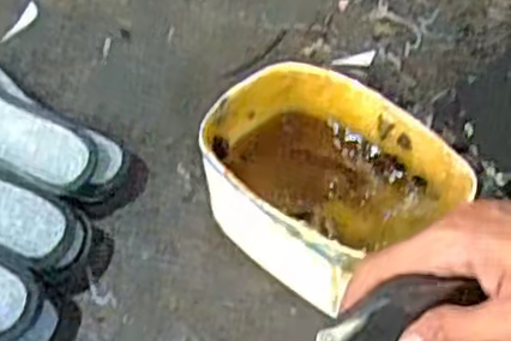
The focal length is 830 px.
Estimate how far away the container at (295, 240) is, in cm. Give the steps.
Endpoints: (199, 129), (476, 191)
Real size: about 21.4 cm
Apparent size = sqrt((476 - 199)^2 + (191 - 129)^2) = 284 px
Distance from the camera = focal length * real size / apparent size = 830 * 21.4 / 284 = 62.5 cm
